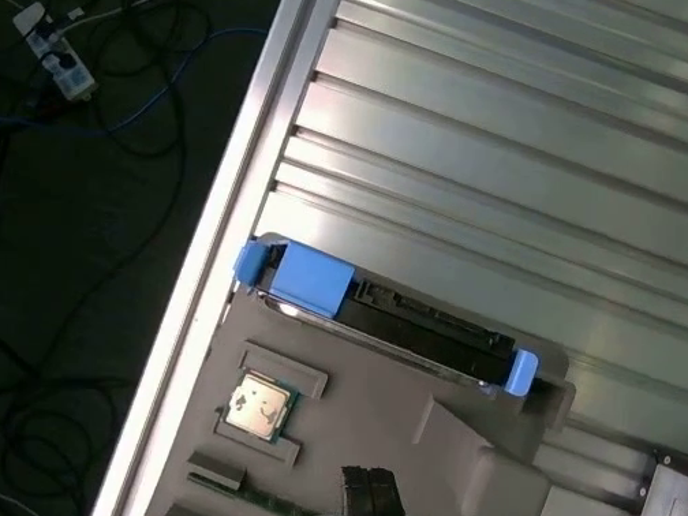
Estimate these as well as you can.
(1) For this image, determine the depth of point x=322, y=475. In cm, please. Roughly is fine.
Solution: 34cm
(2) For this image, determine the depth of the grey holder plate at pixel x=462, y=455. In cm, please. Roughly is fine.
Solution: 24cm
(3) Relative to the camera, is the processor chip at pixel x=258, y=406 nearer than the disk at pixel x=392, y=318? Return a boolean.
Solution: false
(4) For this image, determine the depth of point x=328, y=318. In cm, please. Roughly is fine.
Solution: 20cm
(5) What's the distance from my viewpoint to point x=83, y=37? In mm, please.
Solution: 1193mm
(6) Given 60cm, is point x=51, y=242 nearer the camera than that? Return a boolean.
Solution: false
